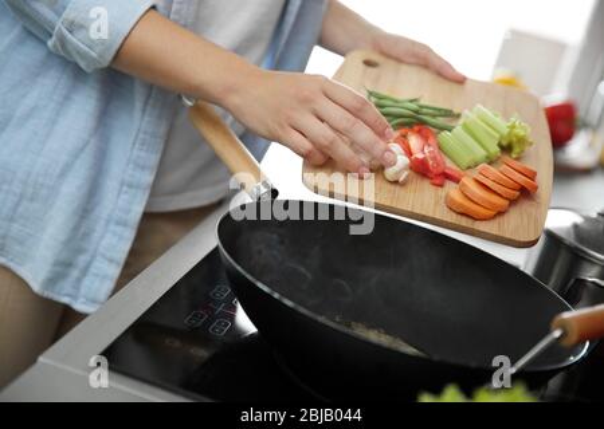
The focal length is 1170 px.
How long does the sliced carrot seen at (467,205) measure from end to end?
a: 0.027 metres b: 0.043 metres
b
the depth at the black wok?
a: 1.802 metres b: 0.512 metres c: 0.960 metres d: 0.273 metres
c
I'm about to grab the celery stick seen at (482,136). How wide is it?
a: 0.030 metres b: 0.051 metres c: 0.087 metres d: 0.017 metres
d
